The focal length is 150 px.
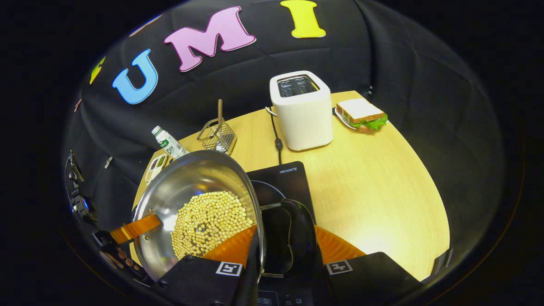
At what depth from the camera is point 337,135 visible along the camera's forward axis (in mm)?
378

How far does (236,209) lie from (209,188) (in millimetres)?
76

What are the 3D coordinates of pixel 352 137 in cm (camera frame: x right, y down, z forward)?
(21.5, -5.0, 35.4)

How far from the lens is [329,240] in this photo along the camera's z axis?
0.299 feet

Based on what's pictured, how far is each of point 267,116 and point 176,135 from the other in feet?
2.033

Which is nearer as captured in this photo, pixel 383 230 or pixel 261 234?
pixel 261 234

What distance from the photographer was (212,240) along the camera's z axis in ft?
0.569

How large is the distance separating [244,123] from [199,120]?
34.7 cm

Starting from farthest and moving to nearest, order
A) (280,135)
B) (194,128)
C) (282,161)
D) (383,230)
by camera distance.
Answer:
1. (194,128)
2. (280,135)
3. (282,161)
4. (383,230)

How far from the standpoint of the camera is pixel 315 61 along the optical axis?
574mm

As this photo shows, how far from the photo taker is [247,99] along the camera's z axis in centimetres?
70.0

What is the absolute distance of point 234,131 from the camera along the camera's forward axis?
56.0 cm

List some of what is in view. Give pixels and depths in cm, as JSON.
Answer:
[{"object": "wooden table", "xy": [378, 175], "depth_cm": 26.0}, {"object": "black cooktop", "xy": [281, 185], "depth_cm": 28.2}, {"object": "toaster", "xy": [302, 112], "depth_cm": 28.8}]

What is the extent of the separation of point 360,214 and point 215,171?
10.92 inches

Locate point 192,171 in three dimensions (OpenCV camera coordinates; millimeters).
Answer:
(-141, 35, 234)

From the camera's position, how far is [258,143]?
0.469m

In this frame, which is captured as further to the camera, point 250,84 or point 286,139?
point 250,84

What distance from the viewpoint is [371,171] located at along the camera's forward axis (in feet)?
0.895
